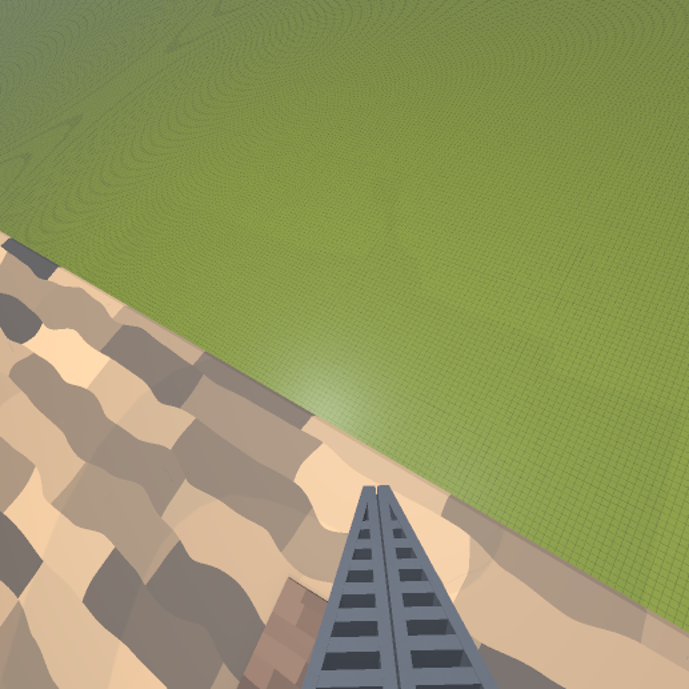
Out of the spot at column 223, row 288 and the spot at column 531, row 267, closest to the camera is the spot at column 531, row 267.
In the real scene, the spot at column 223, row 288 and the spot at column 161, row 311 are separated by 8 inches, point to point.
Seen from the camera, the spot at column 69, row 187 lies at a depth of 65 inches.
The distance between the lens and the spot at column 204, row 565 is 8 inches.
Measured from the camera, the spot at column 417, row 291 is 42 inches away.
